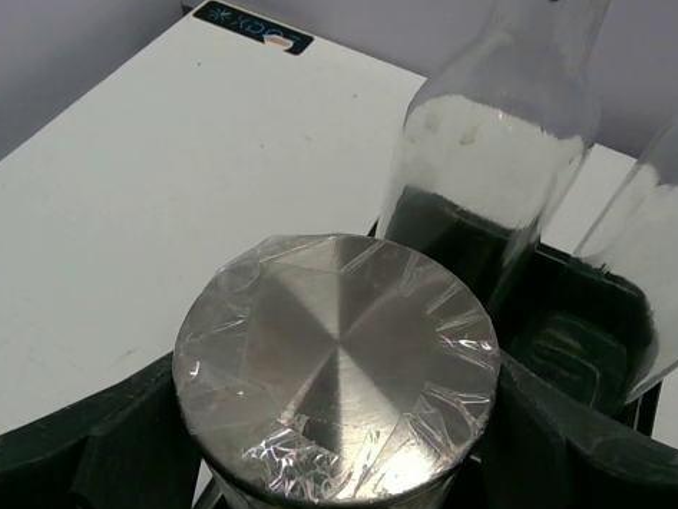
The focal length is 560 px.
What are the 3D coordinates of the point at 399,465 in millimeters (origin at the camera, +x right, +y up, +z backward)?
(10, -36, -93)

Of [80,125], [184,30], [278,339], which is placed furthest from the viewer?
[184,30]

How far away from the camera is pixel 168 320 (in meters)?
0.34

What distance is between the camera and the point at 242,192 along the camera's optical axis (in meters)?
0.40

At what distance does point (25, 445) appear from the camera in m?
0.08

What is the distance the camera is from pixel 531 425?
87 millimetres

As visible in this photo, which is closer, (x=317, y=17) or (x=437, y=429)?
(x=437, y=429)

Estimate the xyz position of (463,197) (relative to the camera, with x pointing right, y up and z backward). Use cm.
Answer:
(4.1, 1.8, -18.2)

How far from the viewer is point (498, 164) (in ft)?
0.56

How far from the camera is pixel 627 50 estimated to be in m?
0.44

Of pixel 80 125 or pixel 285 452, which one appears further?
pixel 80 125

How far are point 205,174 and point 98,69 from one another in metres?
0.18

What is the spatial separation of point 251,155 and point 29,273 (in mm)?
170

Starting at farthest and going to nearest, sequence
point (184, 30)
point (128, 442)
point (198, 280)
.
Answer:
point (184, 30), point (198, 280), point (128, 442)

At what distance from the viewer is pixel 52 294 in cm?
34.0

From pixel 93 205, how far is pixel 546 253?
290 mm

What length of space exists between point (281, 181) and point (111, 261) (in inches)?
5.09

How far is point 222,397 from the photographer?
0.323 feet

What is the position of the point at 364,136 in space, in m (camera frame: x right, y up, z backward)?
(0.021, 0.093, -0.453)

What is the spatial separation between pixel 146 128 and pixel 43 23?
10.8cm

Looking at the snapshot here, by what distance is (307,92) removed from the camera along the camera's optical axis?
0.48 meters

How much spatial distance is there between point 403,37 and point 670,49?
0.21 meters

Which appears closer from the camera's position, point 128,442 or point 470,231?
point 128,442
